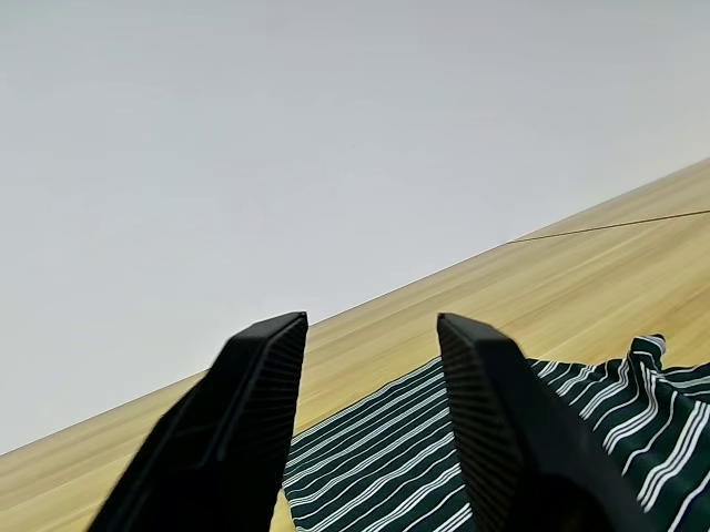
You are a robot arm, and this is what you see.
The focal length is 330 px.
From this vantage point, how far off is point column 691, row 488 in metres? 0.191
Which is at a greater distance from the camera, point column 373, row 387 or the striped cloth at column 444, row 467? point column 373, row 387
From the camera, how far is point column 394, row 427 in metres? 0.337
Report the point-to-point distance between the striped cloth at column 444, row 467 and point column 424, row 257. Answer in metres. 0.614
